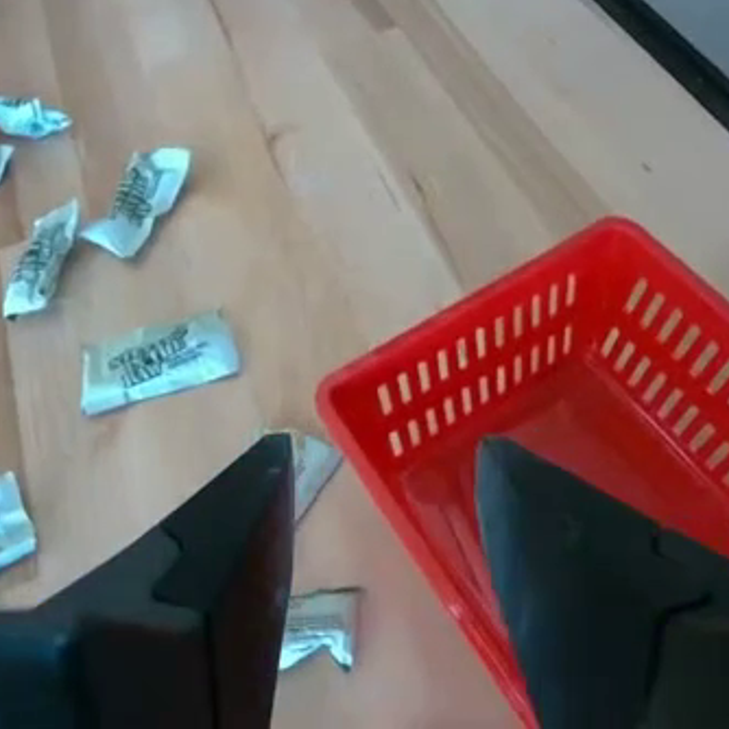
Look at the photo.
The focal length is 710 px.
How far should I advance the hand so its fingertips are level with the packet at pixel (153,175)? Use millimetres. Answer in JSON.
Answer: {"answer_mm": 231}
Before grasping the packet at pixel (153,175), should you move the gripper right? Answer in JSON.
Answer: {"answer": false}
